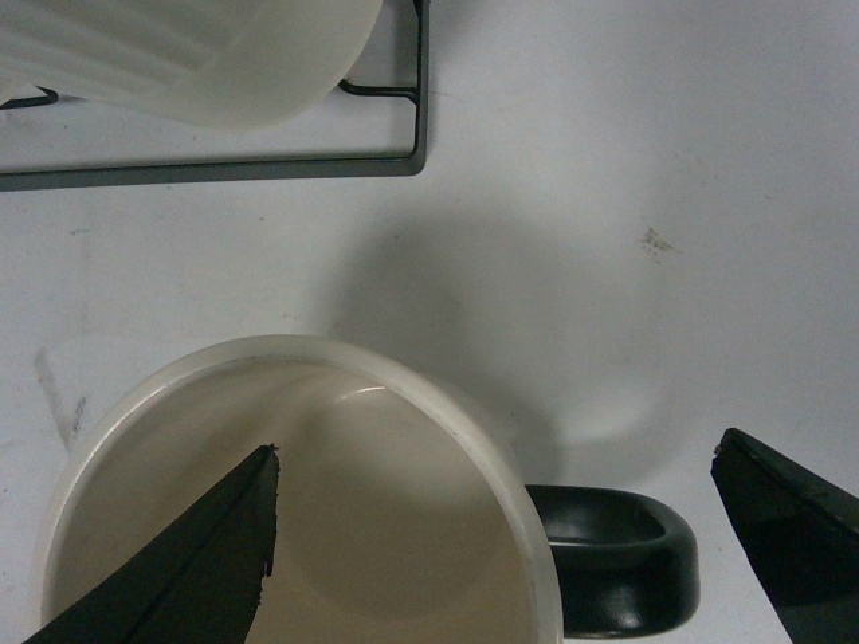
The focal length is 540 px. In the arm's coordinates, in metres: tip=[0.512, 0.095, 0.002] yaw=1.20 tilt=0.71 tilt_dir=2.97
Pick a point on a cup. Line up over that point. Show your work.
Cup: pixel (404, 535)
Going straight down, the gripper lands at: (471, 448)
Error right in the image ≈ -0.026 m
Error up in the image ≈ -0.030 m
Image right, in the arm's axes = (cos(yaw), sin(yaw)) = (cos(1.20), sin(1.20)) = (0.362, 0.932)
Image up, in the arm's axes = (-sin(yaw), cos(yaw)) = (-0.932, 0.362)
Move = error right * image right + error up * image up = -0.026 * (0.362, 0.932) + (-0.030) * (-0.932, 0.362) = (0.019, -0.035) m
Goal = tip + move = (0.512, 0.095) + (0.019, -0.035) = (0.531, 0.060) m
Distance to move = sqrt(0.019^2 + (-0.035)^2) = 0.040 m
Lined up to begin with (within 0.02 m)? 0.040 >= 0.02, so no
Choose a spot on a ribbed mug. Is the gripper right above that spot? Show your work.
Ribbed mug: pixel (188, 54)
Going straight down, the gripper lands at: (471, 448)
Error right in the image ≈ -0.043 m
Error up in the image ≈ 0.062 m
Image right, in the arm's axes = (cos(yaw), sin(yaw)) = (cos(1.20), sin(1.20)) = (0.362, 0.932)
Image up, in the arm's axes = (-sin(yaw), cos(yaw)) = (-0.932, 0.362)
Move = error right * image right + error up * image up = -0.043 * (0.362, 0.932) + 0.062 * (-0.932, 0.362) = (-0.073, -0.018) m
Goal = tip + move = (0.512, 0.095) + (-0.073, -0.018) = (0.439, 0.077) m
Distance to move = sqrt((-0.073)^2 + (-0.018)^2) = 0.075 m
Lined up (within 0.02 m)? 0.075 >= 0.02, so no
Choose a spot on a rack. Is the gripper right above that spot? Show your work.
Rack: pixel (270, 169)
Going straight down, the gripper lands at: (471, 448)
Error right in the image ≈ -0.077 m
Error up in the image ≈ 0.091 m
Image right, in the arm's axes = (cos(yaw), sin(yaw)) = (cos(1.20), sin(1.20)) = (0.362, 0.932)
Image up, in the arm's axes = (-sin(yaw), cos(yaw)) = (-0.932, 0.362)
Move = error right * image right + error up * image up = -0.077 * (0.362, 0.932) + 0.091 * (-0.932, 0.362) = (-0.113, -0.039) m
Goal = tip + move = (0.512, 0.095) + (-0.113, -0.039) = (0.399, 0.056) m
Distance to move = sqrt((-0.113)^2 + (-0.039)^2) = 0.120 m
Lined up (within 0.02 m)? 0.120 >= 0.02, so no
